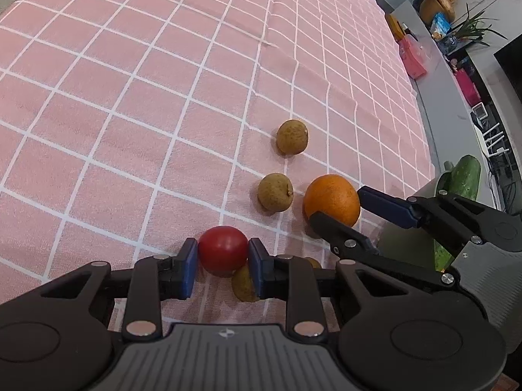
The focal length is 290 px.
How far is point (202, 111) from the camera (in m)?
0.212
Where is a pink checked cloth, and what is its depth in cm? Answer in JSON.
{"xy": [108, 123], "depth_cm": 17.6}
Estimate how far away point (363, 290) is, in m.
0.072
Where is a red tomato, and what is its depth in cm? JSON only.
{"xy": [223, 245], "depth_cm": 14.4}
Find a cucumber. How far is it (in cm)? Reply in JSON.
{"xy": [464, 182], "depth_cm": 19.2}
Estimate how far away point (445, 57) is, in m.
1.500
